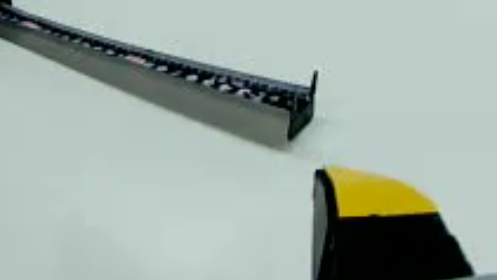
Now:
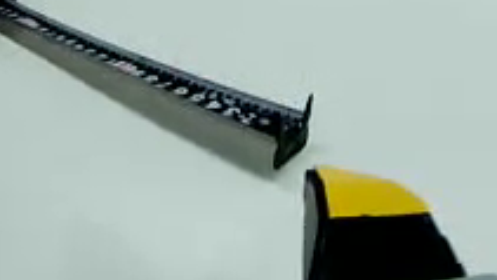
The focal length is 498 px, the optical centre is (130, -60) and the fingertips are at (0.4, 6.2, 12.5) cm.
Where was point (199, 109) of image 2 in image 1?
[209, 92]
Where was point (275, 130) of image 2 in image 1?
[286, 105]
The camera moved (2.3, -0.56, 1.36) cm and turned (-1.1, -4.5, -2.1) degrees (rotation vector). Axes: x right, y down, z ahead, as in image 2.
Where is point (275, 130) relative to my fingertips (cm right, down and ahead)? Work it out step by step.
In image 1: (286, 105)
Lens distortion: noticeable, but triangulation still works here
Without the rotation = (286, 105) rotated by (1.1, 4.5, 2.1) degrees = (323, 105)
Shift in x = 323 - 275 = 48 px
Pixels from centre = 323 - 130 = 193 px
Depth = (focal length · move right - pixels from centre · move ahead) / shift = (498 · 2.3 - 193 · 1.36) / 48 = (1145.4 - 262.48) / 48 = 882.92 / 48 = 18.4 cm
Right of the camera ≈ 5.8 cm
Down from the camera ≈ 7.7 cm
Offset = (right, down, depth) - fingertips = (5.8, 7.7, 18.4) - (0.4, 6.2, 12.5) = (5.4, 1.5, 5.9) cm
Between the fingers? no
